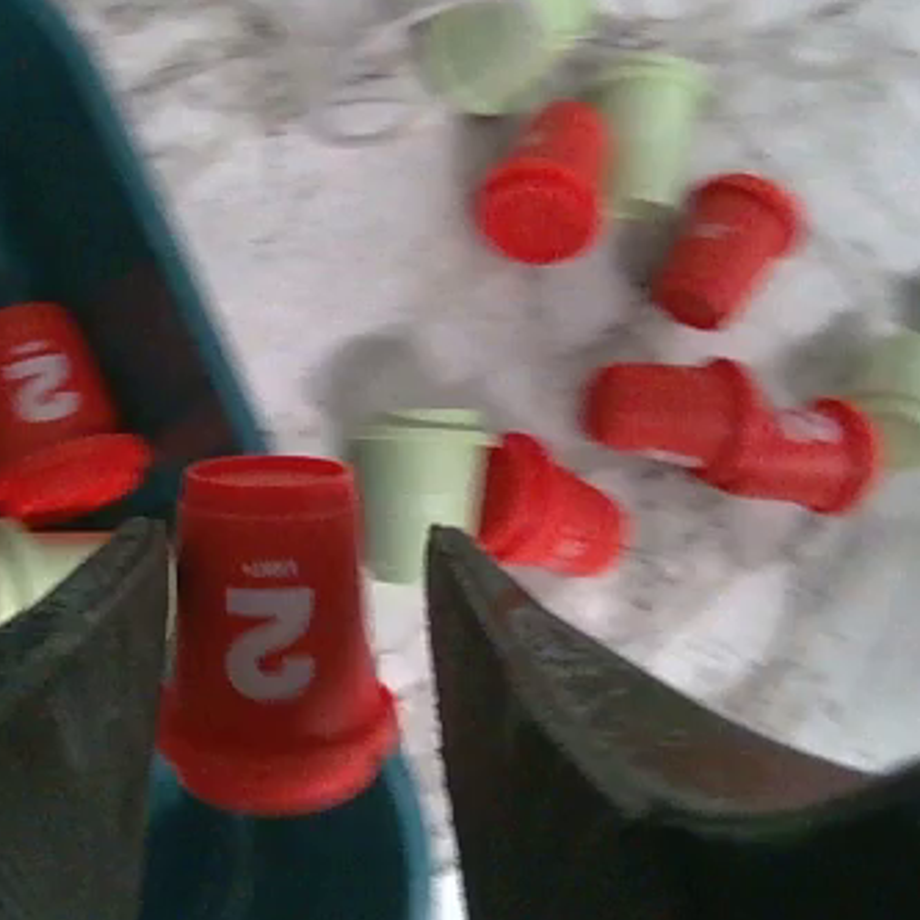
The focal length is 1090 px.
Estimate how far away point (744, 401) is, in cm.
30.4
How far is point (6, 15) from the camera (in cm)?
20.9
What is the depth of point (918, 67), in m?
0.423
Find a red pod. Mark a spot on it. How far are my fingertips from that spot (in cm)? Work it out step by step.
Where the fingertips would meet: pixel (263, 546), depth ≈ 15.0 cm
Red pod: pixel (274, 703), depth ≈ 13.0 cm
Ahead = object depth − fingertip depth = 13.0 − 15.0 = -2.0 cm
Right of the fingertips ≈ 0.2 cm
Down from the fingertips ≈ 1.6 cm
Straight-line distance = √(ahead² + right² + down²) = √((-2.0)² + 0.2² + 1.6²) = 2.6 cm
